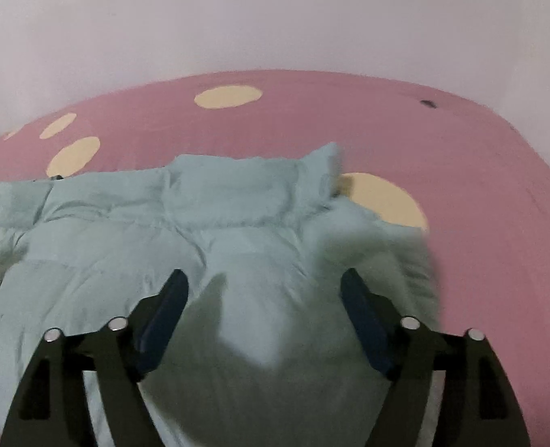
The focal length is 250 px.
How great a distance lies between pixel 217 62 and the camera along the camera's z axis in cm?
47.7

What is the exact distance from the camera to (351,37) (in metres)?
0.432

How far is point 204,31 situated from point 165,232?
0.503 m

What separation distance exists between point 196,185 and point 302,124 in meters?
0.166

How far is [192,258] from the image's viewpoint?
156 millimetres

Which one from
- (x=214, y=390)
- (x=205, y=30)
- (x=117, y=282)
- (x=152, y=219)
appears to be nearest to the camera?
(x=214, y=390)

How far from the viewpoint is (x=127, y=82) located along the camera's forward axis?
1.581 ft

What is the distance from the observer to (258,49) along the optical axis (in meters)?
0.459

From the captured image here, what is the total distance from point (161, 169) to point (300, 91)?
0.893 ft

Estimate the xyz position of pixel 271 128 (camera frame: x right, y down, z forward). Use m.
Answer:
(-0.004, -0.112, 0.280)

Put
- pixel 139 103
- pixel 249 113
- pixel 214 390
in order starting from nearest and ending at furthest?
1. pixel 214 390
2. pixel 249 113
3. pixel 139 103

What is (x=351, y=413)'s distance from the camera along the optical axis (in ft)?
0.311

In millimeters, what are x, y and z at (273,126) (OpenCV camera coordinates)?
(-2, -117, 284)

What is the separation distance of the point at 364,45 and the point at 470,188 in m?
0.433

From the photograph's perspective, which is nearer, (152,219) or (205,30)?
(152,219)

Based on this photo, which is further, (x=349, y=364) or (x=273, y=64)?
(x=273, y=64)

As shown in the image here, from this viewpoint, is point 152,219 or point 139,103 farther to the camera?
point 139,103

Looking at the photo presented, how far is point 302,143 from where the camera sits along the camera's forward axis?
0.856ft

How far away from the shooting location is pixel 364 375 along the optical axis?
0.348ft

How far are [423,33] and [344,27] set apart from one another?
21.6 centimetres

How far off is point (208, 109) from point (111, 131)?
0.155 metres

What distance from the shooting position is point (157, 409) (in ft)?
0.303

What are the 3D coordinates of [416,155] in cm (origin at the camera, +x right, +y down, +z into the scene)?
(17.0, -7.9, 25.6)
